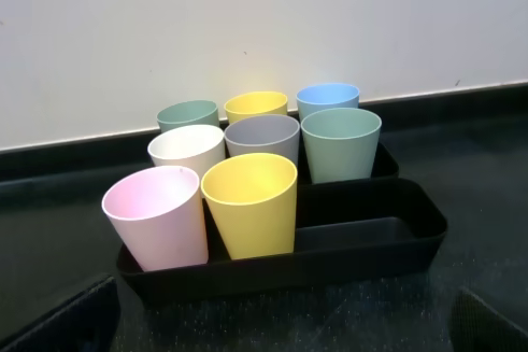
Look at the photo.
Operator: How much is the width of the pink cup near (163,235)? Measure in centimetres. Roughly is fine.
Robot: I'd say 6 cm.
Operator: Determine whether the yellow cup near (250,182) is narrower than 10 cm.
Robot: yep
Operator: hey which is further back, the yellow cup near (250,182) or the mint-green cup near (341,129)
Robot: I think the mint-green cup.
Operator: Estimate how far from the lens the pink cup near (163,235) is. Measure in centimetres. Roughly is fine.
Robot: 25 cm from the camera.
